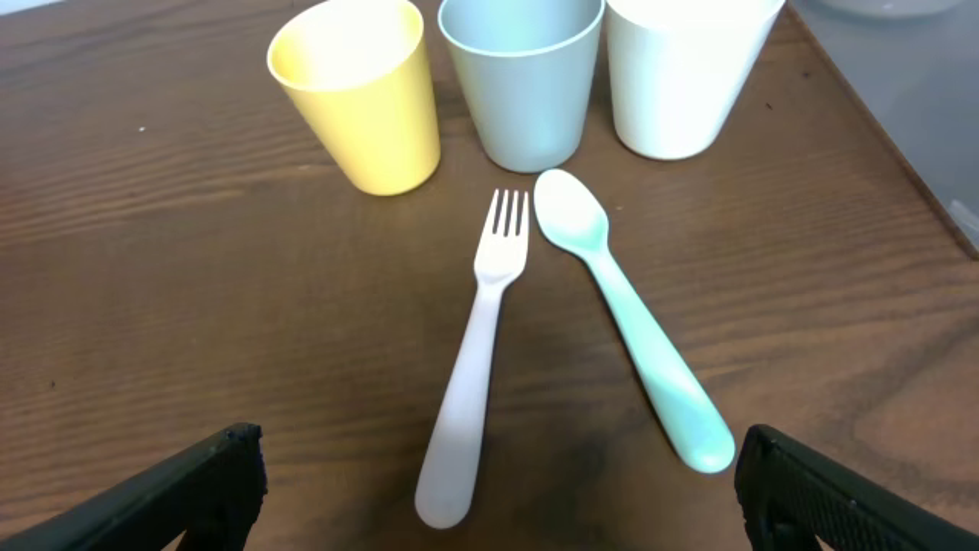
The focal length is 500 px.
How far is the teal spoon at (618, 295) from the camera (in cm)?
23.8
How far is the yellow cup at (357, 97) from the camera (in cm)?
24.1
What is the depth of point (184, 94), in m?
0.374
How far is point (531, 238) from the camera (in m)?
0.259
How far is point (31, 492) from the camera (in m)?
0.219
